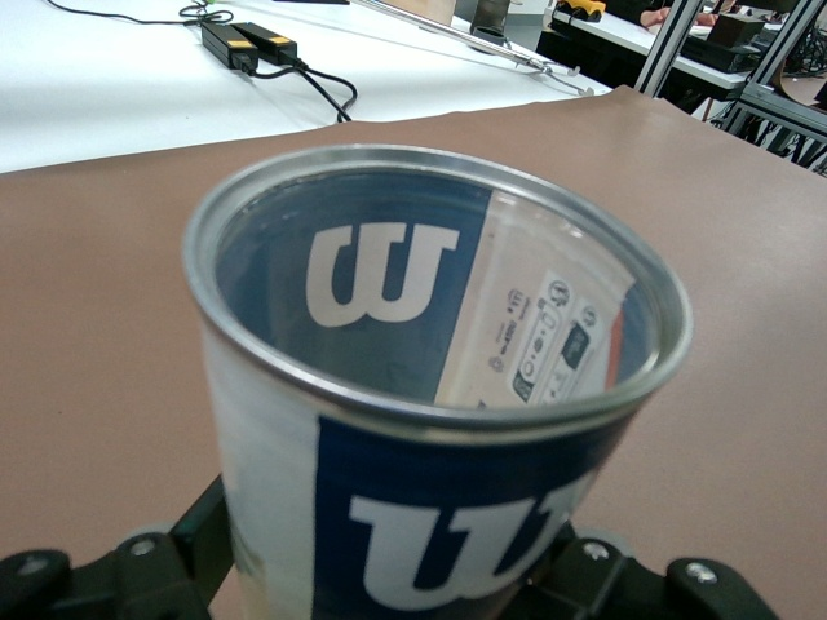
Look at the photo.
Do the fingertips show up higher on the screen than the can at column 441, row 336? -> No.
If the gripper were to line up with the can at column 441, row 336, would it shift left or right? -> The lateral correction needed for the can at column 441, row 336 is to the right.
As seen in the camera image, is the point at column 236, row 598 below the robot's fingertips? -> Yes.
